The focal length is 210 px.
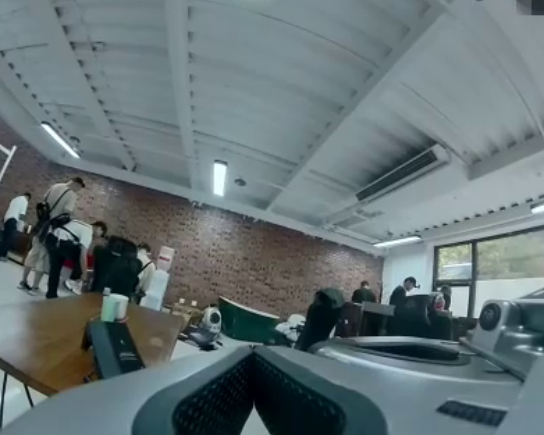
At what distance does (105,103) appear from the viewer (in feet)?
7.459

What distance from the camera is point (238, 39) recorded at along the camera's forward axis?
61.04 inches

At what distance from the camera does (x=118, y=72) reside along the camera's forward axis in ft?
6.029

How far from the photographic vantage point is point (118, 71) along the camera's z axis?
1821mm

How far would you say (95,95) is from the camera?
2121 millimetres

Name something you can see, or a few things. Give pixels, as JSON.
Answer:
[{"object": "telephone", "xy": [113, 346]}]

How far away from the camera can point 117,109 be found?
2.363m
